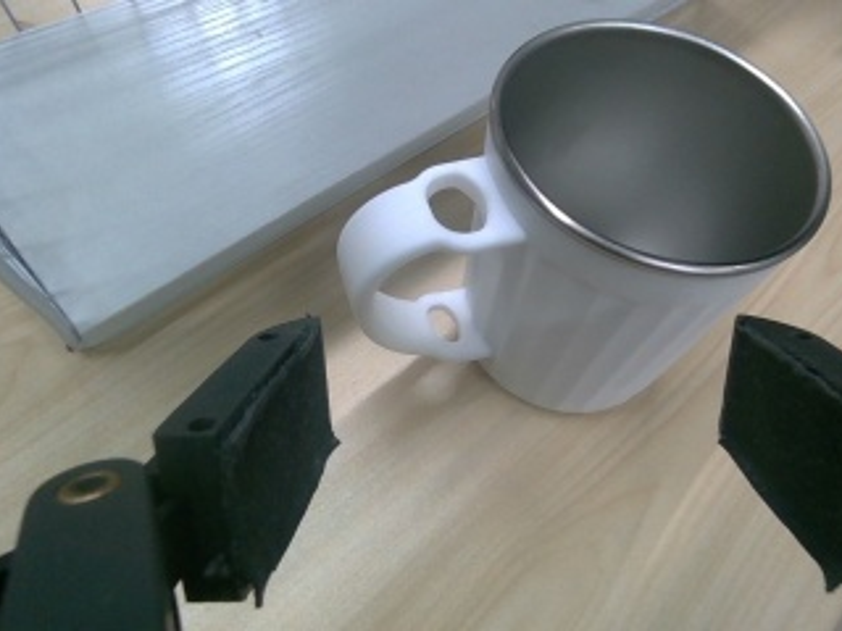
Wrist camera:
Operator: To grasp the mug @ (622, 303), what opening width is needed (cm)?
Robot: About 7.6 cm.
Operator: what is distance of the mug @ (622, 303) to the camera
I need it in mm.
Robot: About 135 mm.
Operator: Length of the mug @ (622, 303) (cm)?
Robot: About 12.1 cm.
